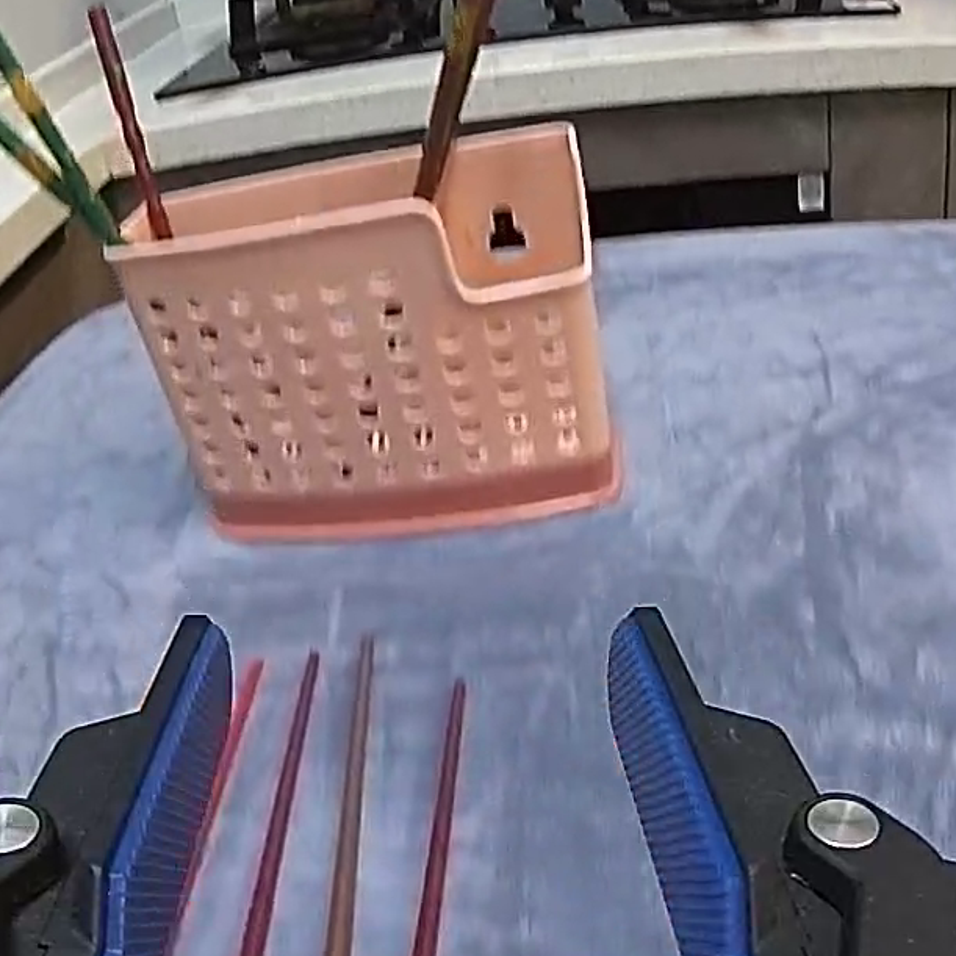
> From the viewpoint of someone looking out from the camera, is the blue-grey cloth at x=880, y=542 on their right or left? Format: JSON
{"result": "right"}
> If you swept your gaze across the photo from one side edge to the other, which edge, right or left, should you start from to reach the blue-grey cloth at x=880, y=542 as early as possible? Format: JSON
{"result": "right"}
